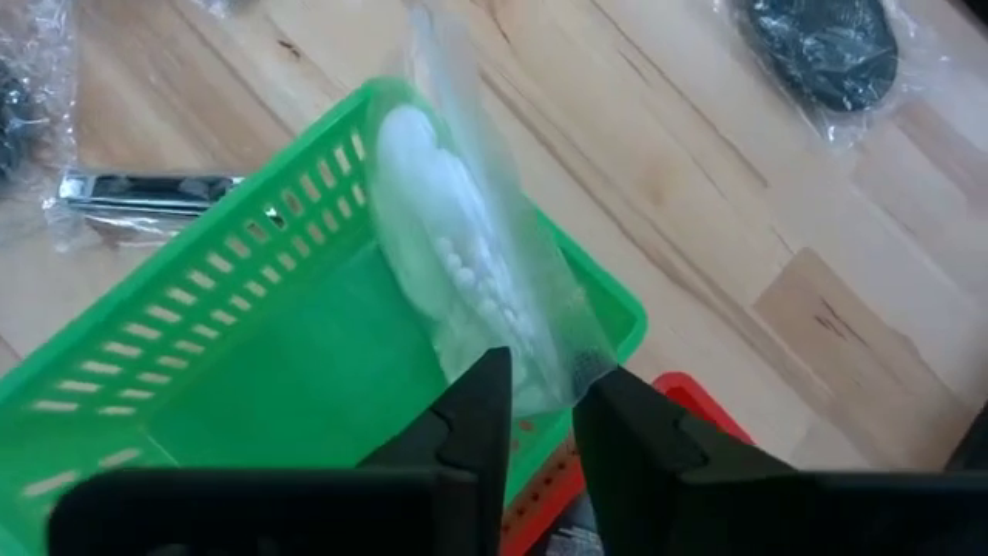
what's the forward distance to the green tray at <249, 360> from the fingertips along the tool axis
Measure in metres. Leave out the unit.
0.064
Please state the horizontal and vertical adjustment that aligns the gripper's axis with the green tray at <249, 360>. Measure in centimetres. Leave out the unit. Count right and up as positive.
(-10.0, -3.6)
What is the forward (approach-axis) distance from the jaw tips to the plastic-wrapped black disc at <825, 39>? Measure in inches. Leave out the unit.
7.1
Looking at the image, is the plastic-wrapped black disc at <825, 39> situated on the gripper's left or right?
right
